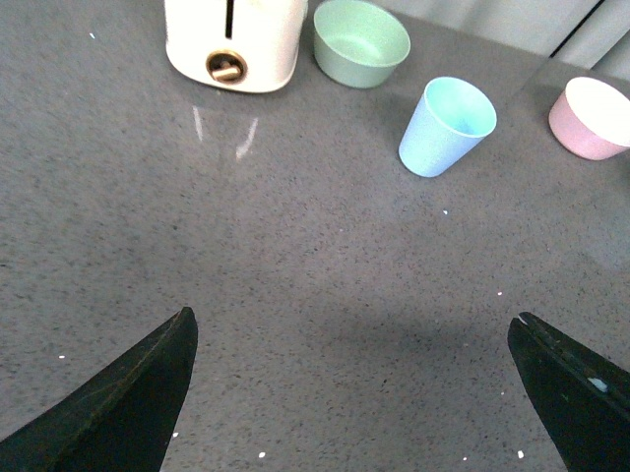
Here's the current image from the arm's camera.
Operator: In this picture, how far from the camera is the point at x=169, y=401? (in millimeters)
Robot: Approx. 85 mm.
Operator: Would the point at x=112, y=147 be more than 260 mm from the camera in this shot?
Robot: Yes.
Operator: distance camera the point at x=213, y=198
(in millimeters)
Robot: Approx. 358 mm.
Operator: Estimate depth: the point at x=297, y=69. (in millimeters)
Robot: Approx. 469 mm.
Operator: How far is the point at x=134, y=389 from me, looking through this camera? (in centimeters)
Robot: Approx. 7.2 cm.
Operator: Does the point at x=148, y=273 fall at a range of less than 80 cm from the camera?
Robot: Yes.
